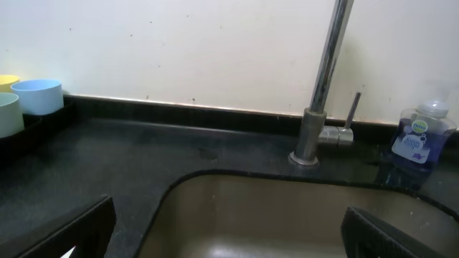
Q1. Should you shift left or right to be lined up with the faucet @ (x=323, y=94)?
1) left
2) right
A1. 2) right

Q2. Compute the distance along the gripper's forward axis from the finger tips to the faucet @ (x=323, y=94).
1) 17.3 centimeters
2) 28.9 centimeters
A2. 2) 28.9 centimeters

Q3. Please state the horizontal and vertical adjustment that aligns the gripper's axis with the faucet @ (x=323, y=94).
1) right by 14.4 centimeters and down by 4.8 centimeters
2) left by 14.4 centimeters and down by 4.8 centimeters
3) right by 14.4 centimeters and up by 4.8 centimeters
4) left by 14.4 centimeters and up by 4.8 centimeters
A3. 1) right by 14.4 centimeters and down by 4.8 centimeters

